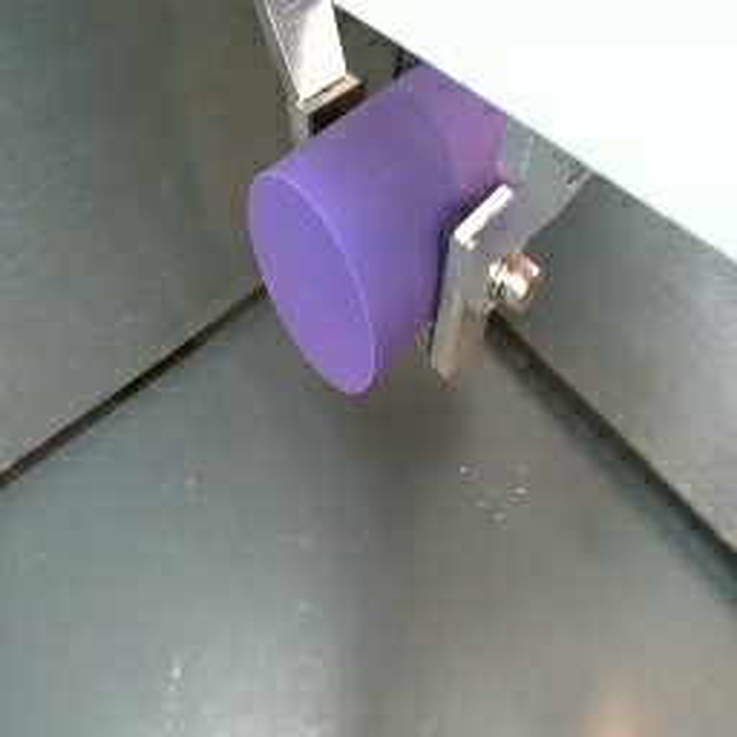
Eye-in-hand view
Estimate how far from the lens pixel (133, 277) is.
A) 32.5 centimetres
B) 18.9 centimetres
B) 18.9 centimetres
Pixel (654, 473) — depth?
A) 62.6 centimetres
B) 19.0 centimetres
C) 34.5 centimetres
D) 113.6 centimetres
B) 19.0 centimetres
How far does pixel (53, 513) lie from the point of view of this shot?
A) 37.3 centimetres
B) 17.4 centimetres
B) 17.4 centimetres
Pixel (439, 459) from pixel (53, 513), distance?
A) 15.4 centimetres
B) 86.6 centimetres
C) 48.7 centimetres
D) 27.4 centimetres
A) 15.4 centimetres
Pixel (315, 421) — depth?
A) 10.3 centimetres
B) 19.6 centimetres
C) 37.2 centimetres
B) 19.6 centimetres
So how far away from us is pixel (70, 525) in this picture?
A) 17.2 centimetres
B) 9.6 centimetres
A) 17.2 centimetres
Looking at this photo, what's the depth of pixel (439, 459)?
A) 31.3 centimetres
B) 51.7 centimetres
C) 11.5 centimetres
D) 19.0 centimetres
D) 19.0 centimetres
